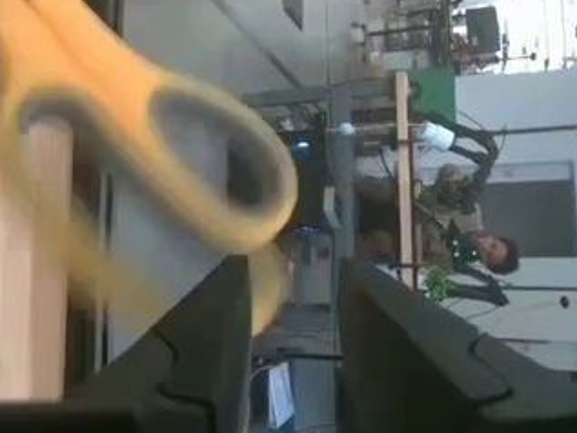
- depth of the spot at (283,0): 12 feet.
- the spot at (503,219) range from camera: 11 feet.
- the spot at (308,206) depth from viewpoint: 9 feet.
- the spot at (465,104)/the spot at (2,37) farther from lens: The spot at (465,104).
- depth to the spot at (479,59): 11 feet.
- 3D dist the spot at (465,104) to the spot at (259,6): 4 feet.
